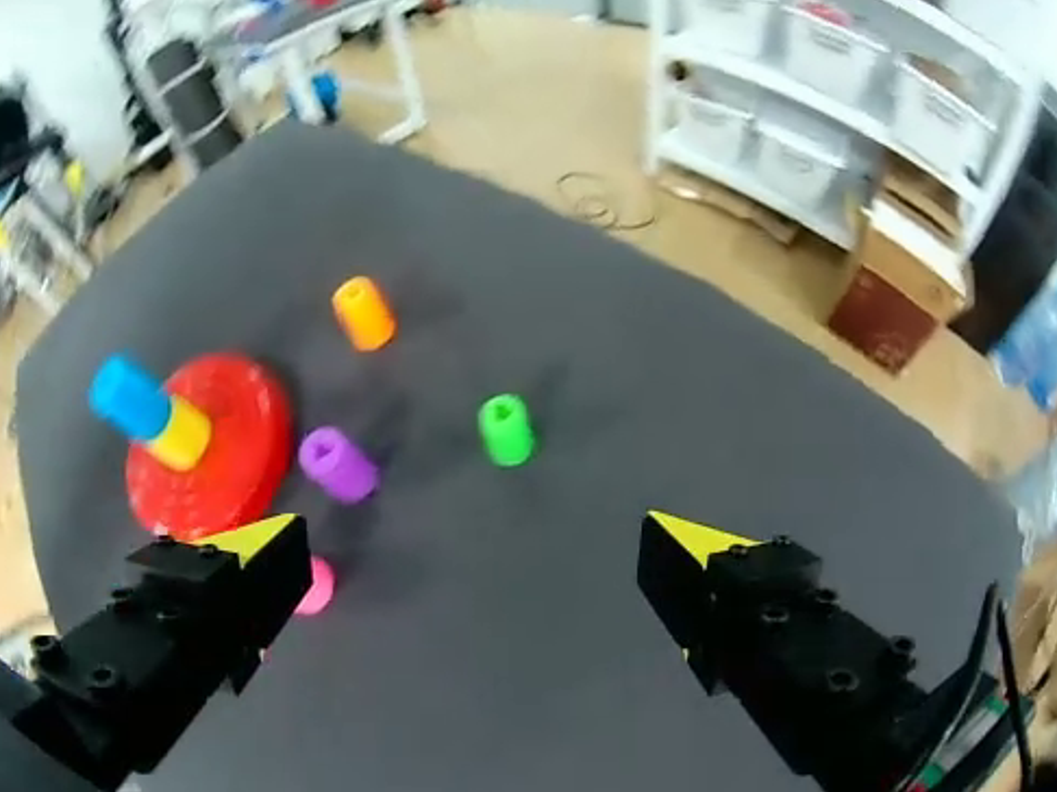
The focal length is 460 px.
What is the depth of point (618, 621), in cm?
23.7
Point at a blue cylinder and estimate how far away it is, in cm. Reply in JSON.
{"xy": [131, 401], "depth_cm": 23.7}
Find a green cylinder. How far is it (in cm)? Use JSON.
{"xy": [503, 418], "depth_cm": 27.2}
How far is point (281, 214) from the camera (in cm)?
49.6
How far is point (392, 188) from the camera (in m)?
0.486
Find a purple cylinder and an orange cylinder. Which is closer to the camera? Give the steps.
Purple cylinder: at (333, 462), depth ≈ 26.0 cm
Orange cylinder: at (357, 303), depth ≈ 33.4 cm
Depths: 26.0 < 33.4
Closer to the camera: purple cylinder
